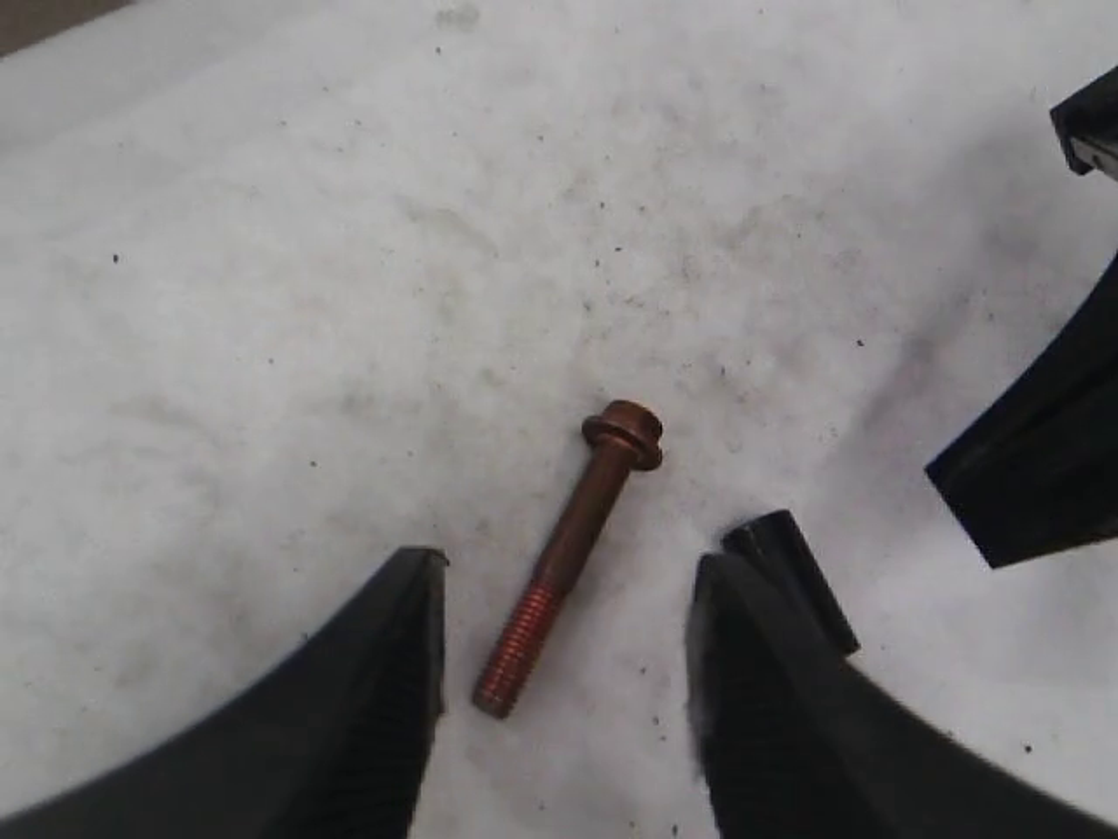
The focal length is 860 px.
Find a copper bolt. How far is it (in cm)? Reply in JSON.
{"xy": [622, 437], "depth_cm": 20.2}
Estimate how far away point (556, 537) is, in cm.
19.3
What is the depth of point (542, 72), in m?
0.262
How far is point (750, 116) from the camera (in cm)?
27.7
